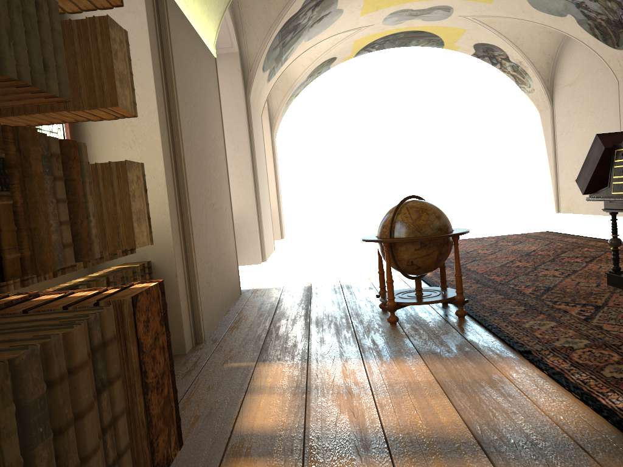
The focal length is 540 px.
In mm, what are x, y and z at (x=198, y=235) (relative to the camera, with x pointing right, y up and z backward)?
(-1351, 111, -6457)

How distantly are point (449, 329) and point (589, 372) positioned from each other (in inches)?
70.2

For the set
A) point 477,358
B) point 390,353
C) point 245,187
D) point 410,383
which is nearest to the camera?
point 410,383

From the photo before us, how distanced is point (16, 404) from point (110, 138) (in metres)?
5.01

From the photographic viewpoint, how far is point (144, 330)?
5.26ft

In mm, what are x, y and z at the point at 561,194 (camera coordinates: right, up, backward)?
(9884, 1975, -21297)

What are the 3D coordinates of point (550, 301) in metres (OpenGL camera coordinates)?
(2.85, -0.69, -6.43)

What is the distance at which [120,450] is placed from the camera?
143 centimetres

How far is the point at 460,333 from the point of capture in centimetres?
552

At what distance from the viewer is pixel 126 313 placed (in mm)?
1545

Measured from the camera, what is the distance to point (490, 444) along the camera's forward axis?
10.3 ft

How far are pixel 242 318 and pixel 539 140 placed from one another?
19.4 meters

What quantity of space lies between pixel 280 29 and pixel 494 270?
8.27 m

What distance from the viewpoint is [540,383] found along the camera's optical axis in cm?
398

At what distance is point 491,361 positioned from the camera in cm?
457

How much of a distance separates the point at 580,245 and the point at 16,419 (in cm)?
1179

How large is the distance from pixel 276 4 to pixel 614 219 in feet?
30.0

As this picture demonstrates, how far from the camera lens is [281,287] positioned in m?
9.52

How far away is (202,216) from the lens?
22.3 feet

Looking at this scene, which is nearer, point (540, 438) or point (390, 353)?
point (540, 438)

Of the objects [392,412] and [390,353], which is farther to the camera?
[390,353]

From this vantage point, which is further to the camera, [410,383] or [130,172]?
[410,383]

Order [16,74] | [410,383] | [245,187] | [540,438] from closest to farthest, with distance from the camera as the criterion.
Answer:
[16,74] → [540,438] → [410,383] → [245,187]
